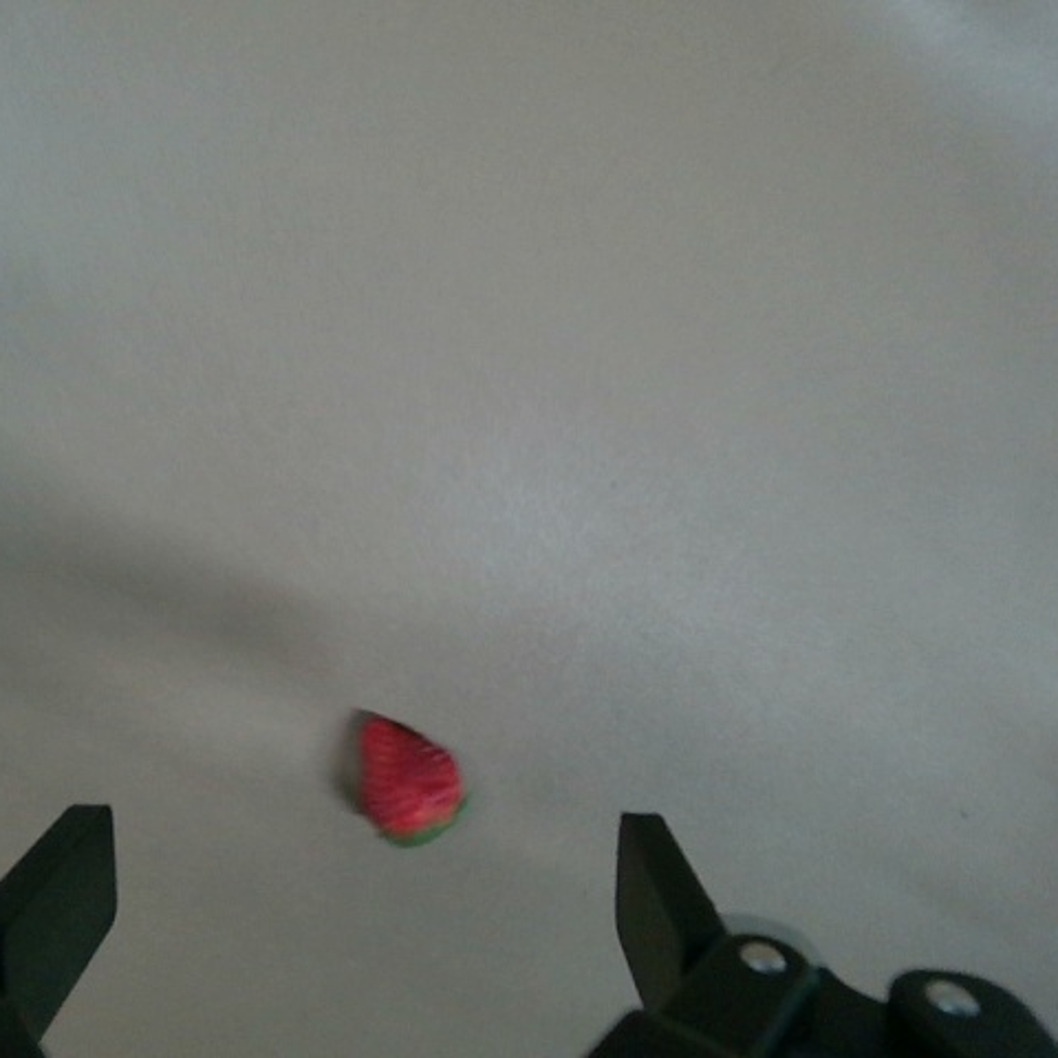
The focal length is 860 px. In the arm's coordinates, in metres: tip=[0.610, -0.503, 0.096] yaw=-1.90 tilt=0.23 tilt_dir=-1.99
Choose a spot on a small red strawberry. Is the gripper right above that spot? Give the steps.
Small red strawberry: at (411, 776)
Spot straight below the gripper: (315, 714)
Error right in the image ≈ 0.028 m
Error up in the image ≈ -0.021 m
Image right, in the arm's axes = (cos(yaw), sin(yaw)) = (cos(-1.90), sin(-1.90)) = (-0.323, -0.946)
Image up, in the arm's axes = (-sin(yaw), cos(yaw)) = (0.946, -0.323)
Move = error right × image right + error up × image up = 0.028 × (-0.323, -0.946) + (-0.021) × (0.946, -0.323) = (-0.029, -0.020) m
Target = tip + move = (0.610, -0.503) + (-0.029, -0.020) = (0.581, -0.523) m
Distance to move = √((-0.029)² + (-0.020)²) = 0.035 m
Lined up (within 0.02 m)? 0.035 ≥ 0.02, so no
